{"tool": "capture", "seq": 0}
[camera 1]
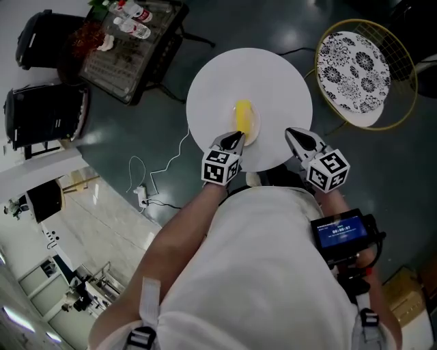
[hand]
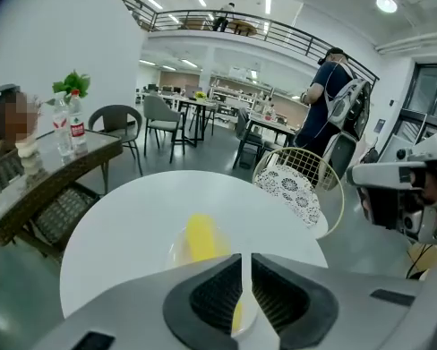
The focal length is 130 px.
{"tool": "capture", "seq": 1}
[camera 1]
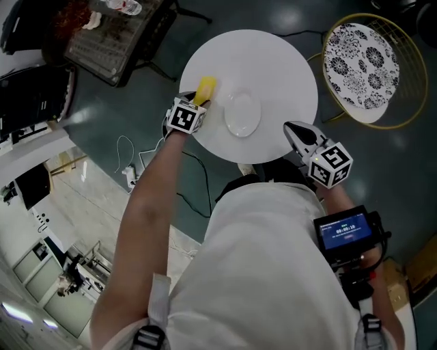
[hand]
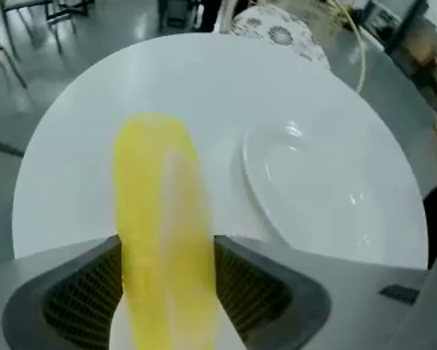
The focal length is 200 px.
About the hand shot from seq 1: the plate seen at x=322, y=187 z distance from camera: 21 centimetres.
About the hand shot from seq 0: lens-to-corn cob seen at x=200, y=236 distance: 18 centimetres.
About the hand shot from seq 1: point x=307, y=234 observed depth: 18 centimetres.
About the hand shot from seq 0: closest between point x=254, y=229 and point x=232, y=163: Point x=254, y=229.
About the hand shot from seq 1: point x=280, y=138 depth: 23 centimetres.
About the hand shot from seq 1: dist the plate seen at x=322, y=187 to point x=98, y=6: 259 centimetres.
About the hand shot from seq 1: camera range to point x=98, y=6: 145 centimetres.
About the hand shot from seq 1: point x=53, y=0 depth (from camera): 74 centimetres.
